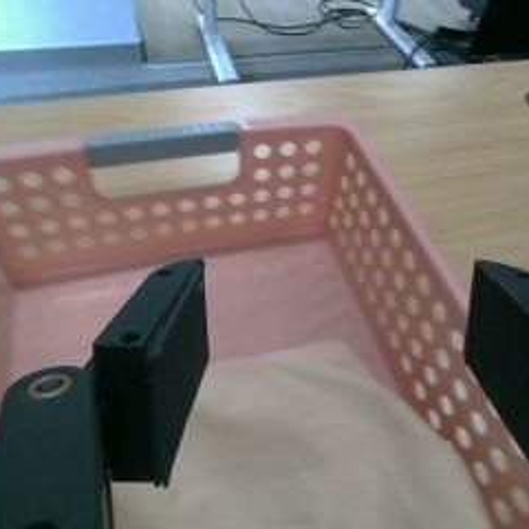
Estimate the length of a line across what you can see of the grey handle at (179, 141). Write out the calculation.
Physical size ≈ 7.6 cm
Opposite edges: (88, 152), (239, 134)
Size in pixels = sqrt((239 - 88)^2 + (152 - 134)^2) = 152 px
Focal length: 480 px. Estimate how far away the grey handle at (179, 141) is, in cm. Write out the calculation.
Depth = focal length * physical size / size in pixels = 480 * 7.6 / 152 = 24.0 cm
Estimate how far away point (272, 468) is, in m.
0.184
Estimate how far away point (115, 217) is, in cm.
26.2
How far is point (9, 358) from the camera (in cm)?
23.8
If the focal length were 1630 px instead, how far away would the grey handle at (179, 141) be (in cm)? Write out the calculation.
Depth = focal length * physical size / size in pixels = 1630 * 7.6 / 152 = 81.5 cm
